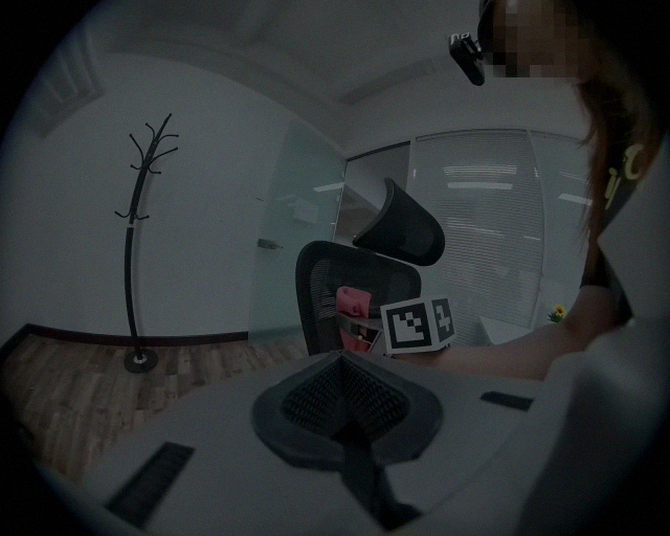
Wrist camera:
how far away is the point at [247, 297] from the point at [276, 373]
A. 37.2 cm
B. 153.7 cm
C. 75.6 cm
B
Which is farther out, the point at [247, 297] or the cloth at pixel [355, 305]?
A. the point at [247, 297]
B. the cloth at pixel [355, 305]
A
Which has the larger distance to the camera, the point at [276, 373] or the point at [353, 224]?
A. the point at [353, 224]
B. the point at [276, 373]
A
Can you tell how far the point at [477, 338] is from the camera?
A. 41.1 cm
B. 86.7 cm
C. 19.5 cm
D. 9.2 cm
B
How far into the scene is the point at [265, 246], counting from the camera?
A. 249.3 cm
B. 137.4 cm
B
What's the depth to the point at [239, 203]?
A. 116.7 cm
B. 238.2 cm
A
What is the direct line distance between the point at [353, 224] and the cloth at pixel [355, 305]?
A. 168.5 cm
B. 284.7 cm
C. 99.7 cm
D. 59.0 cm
A
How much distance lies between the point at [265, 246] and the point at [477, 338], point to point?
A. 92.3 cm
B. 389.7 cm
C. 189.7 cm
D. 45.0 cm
C
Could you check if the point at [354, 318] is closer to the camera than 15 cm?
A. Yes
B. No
B
